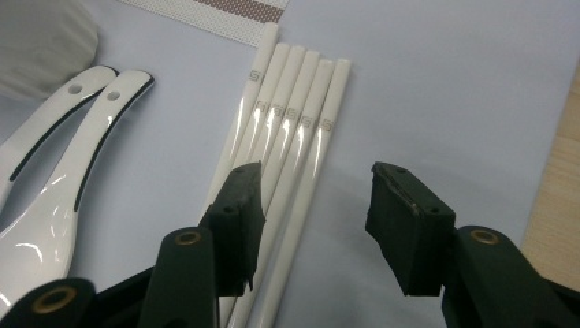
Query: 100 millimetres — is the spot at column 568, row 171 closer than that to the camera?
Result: nope
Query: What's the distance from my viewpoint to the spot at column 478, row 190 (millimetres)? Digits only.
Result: 125
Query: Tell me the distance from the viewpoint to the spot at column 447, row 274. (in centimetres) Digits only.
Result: 6.9
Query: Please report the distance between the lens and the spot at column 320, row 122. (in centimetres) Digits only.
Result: 13.6
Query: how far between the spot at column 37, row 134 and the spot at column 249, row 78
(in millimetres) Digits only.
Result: 101
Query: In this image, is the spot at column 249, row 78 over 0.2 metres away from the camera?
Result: nope
